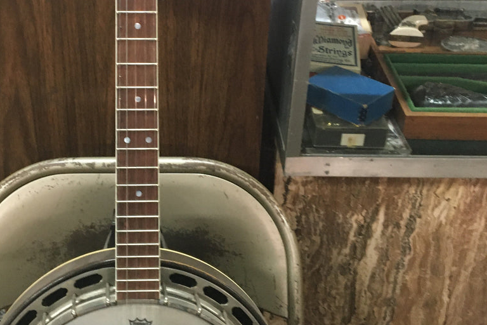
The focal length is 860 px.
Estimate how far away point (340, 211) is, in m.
1.23
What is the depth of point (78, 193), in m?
1.13
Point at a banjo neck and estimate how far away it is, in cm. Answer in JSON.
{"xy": [137, 61], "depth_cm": 95.5}
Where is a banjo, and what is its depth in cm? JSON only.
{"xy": [133, 315], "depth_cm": 95.0}
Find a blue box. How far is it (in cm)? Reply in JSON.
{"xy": [349, 95], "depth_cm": 117.8}
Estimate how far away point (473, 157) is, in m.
1.18
